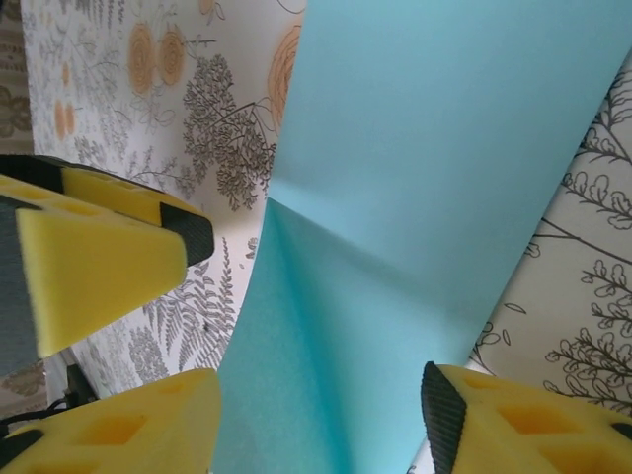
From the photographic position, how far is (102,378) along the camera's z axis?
384mm

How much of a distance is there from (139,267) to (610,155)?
0.113 meters

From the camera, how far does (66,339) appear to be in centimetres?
9.1

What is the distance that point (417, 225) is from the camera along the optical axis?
0.108m

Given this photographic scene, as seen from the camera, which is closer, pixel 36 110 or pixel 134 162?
pixel 134 162

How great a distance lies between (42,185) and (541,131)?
16.4 centimetres

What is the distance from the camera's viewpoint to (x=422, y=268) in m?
0.109

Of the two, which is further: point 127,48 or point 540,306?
point 127,48

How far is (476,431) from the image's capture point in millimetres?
66

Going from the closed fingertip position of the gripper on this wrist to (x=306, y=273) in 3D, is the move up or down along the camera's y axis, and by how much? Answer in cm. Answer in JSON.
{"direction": "up", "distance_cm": 2.2}

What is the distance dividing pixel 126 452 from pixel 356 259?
84 millimetres

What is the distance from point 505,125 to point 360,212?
0.048 metres

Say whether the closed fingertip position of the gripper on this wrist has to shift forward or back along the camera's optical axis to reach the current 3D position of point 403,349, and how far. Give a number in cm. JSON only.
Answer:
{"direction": "forward", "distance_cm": 2.3}

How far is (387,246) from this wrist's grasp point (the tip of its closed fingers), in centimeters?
4.5

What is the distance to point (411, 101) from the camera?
10.5cm

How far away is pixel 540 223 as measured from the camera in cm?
8.6

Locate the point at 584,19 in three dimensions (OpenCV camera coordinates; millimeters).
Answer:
(53, -43, 76)

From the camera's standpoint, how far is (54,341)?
89 millimetres

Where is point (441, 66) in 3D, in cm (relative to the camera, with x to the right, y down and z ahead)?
(3.1, -4.3, 9.8)

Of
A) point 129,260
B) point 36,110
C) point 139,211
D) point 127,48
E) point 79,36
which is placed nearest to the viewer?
point 129,260

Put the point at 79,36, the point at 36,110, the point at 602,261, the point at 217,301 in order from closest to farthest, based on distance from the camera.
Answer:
the point at 602,261 → the point at 217,301 → the point at 79,36 → the point at 36,110

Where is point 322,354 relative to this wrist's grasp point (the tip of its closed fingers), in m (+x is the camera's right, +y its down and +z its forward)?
(0.000, 0.007, 0.048)

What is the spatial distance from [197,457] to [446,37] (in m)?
0.112

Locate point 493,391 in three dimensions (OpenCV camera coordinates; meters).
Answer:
(0.034, 0.030, 0.075)

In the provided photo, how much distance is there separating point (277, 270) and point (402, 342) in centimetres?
5.7

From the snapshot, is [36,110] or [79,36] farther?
[36,110]

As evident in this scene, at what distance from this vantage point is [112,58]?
26.0 centimetres
